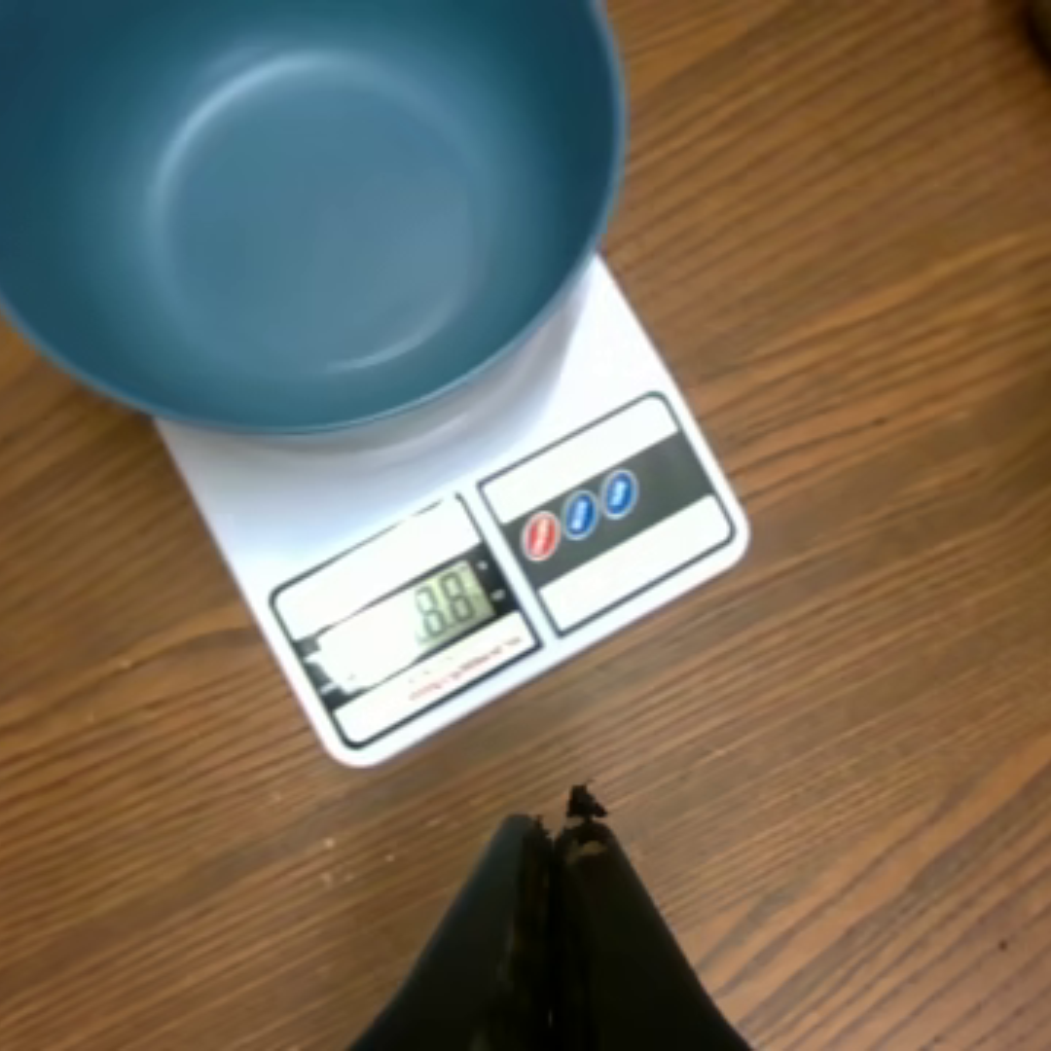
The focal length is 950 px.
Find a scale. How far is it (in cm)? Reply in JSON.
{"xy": [453, 538], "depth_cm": 29.9}
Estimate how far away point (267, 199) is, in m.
0.293
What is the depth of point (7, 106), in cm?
24.2
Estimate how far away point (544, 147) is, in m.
0.282
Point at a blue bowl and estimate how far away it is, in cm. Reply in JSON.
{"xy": [284, 188], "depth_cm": 29.4}
